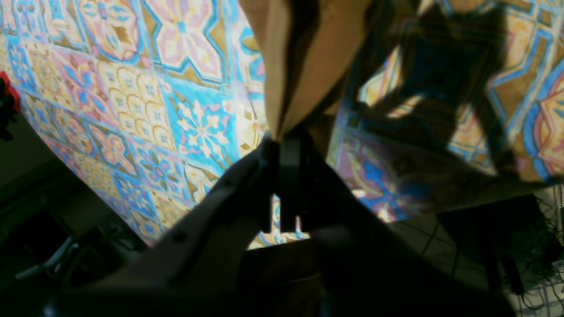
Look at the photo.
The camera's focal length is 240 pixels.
40 cm — is the table at pixel (145, 109) closer than that to the camera?
=> yes
Would you say the surface at (536, 146) or the surface at (372, 160) is farther from the camera?
=> The surface at (372, 160) is further.
Estimate the real-world distance between the surface at (372, 160) and the table at pixel (145, 109). Answer in cm.
=> Just about 24.2 cm.
Distance of the surface at (397, 150) from the lens? Answer in cm.
=> It's about 16.2 cm away.
Work out how far the surface at (339, 151) is from the surface at (397, 150). Answer in cm.
=> Just about 4.0 cm.
Say the depth of the surface at (513, 47). Answer in cm.
=> Looks like 10.9 cm.
Now find how far the surface at (435, 127) is from the surface at (536, 146). Answer in cm.
=> About 4.9 cm, straight-line.
Distance of the surface at (339, 151) from the lens? Answer in cm.
=> Approximately 18.2 cm.
